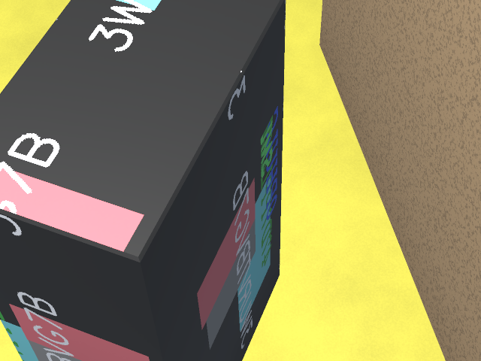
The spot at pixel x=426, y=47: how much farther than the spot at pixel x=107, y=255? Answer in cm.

The depth offset of the spot at pixel x=426, y=47 relative to the spot at pixel x=107, y=255 is 10.2 cm.

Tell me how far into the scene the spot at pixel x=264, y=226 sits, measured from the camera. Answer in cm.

In camera coordinates, the spot at pixel x=264, y=226 has a depth of 31.6 cm.

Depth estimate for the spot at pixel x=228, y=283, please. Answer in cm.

From the viewpoint of this photo, the spot at pixel x=228, y=283 is 28.9 cm away.

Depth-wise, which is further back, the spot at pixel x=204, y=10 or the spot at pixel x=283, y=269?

Checking the spot at pixel x=204, y=10 against the spot at pixel x=283, y=269, the farther from the camera turns out to be the spot at pixel x=283, y=269.

